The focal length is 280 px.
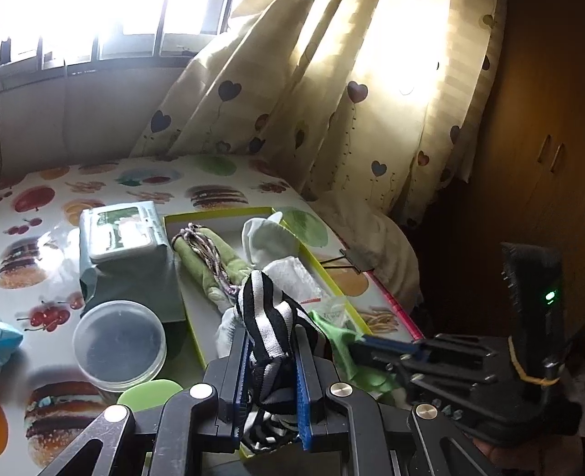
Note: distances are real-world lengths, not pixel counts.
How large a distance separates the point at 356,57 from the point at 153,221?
1.878 ft

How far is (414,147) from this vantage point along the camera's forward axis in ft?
2.594

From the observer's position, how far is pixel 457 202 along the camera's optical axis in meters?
0.868

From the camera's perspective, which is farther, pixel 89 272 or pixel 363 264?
pixel 363 264

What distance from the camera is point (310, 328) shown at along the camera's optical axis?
119 mm

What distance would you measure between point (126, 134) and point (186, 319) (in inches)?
19.87

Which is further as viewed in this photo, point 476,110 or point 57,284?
point 476,110

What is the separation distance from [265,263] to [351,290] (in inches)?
4.72

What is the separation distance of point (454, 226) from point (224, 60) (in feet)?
2.861

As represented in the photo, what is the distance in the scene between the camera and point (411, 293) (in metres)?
0.667

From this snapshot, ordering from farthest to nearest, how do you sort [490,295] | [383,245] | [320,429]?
[490,295] > [383,245] > [320,429]

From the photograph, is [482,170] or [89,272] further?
[482,170]

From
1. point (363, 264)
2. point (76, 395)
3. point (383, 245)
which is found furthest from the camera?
point (383, 245)

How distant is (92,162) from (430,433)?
651 millimetres

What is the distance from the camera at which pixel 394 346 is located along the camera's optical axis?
0.612ft

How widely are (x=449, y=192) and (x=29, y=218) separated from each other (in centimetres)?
114.3

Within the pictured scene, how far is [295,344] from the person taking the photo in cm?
10.2

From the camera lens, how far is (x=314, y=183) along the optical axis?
84.3 cm

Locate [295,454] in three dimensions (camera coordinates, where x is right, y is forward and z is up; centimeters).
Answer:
(0.6, 17.1, -16.7)

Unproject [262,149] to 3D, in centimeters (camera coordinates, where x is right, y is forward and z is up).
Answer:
(-7.2, 68.5, 22.6)

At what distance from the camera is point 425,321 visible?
31.17 inches

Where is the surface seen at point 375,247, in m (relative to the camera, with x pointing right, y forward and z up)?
(0.194, 0.638, -0.019)

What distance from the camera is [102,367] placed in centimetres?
13.4
